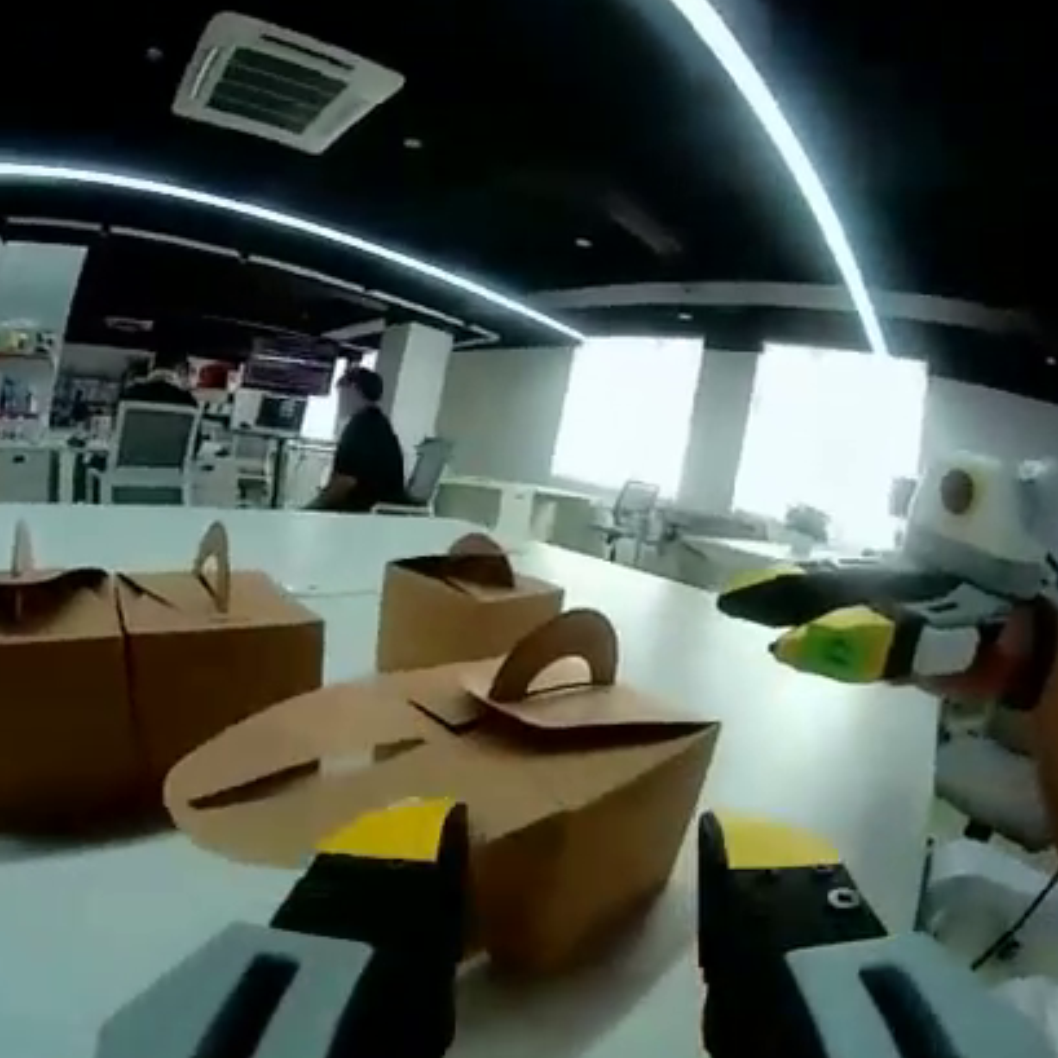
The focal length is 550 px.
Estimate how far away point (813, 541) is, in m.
3.042
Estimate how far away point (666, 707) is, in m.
0.198
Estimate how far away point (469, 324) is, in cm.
533.7
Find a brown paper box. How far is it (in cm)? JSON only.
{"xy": [461, 606], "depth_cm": 33.7}
